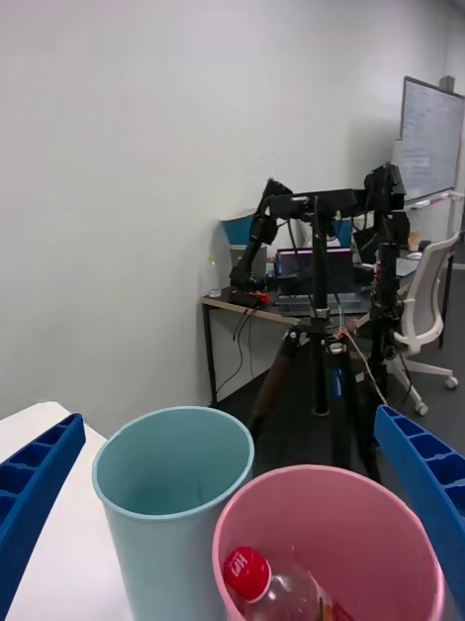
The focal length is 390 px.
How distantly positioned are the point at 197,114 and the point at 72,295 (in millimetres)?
988

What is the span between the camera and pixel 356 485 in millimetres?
350

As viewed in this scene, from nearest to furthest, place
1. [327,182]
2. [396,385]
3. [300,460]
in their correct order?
[300,460] < [396,385] < [327,182]

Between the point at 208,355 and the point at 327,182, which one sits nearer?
the point at 208,355

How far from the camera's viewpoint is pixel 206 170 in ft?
6.051

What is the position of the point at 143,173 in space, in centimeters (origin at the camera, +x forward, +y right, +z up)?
(159.2, -36.5, 56.3)

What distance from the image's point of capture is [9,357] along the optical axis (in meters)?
1.316

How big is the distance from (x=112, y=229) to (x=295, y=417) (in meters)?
1.365

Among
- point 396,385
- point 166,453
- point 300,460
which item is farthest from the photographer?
point 396,385

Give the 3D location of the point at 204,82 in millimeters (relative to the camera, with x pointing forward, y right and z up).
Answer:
(1749, -128, 1035)

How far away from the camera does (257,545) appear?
1.204 feet

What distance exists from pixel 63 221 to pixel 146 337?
618 millimetres

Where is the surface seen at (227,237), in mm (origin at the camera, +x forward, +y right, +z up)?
(2029, -29, 382)

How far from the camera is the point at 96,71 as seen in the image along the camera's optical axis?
137.5cm

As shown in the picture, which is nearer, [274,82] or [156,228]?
[156,228]

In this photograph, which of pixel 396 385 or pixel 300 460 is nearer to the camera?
pixel 300 460

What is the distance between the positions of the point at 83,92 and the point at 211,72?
0.681 meters

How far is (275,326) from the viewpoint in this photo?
8.148ft

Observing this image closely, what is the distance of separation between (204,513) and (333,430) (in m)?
0.573

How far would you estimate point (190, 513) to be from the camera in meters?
0.327

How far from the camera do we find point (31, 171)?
4.162 ft

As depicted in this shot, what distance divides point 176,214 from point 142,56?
24.49 inches

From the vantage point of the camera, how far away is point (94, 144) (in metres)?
1.411
